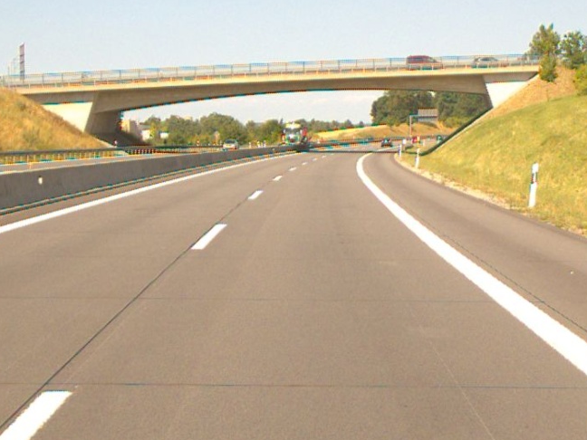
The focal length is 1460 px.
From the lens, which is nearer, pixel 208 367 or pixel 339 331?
pixel 208 367

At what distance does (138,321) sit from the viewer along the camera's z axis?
39.6ft

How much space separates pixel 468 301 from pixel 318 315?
6.41ft

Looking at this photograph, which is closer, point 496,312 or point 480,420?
point 480,420

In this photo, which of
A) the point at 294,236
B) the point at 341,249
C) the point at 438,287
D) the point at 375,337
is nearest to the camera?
the point at 375,337

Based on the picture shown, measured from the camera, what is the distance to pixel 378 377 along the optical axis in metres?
9.52

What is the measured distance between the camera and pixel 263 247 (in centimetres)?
2077

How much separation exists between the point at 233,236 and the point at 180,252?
3259mm

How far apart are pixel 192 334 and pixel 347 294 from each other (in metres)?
3.26

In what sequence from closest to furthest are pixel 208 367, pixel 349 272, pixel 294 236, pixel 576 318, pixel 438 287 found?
pixel 208 367, pixel 576 318, pixel 438 287, pixel 349 272, pixel 294 236

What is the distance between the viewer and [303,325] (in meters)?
12.0

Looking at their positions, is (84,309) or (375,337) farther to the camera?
(84,309)

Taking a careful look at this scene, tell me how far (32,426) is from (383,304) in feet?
20.5

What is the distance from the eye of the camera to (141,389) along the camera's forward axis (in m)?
8.96

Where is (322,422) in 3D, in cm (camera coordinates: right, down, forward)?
(15, 104, 797)

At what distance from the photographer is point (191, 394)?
8943 mm

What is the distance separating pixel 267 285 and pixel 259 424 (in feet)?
24.6

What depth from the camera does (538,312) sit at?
43.9 feet

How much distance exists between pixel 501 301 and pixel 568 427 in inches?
248

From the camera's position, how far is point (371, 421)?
7.94 metres

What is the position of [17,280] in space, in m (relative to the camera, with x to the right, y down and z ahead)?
(-2.96, 0.61, 15.91)

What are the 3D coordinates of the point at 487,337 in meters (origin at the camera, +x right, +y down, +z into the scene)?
(1.51, 0.87, 11.40)

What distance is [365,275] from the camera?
54.3ft
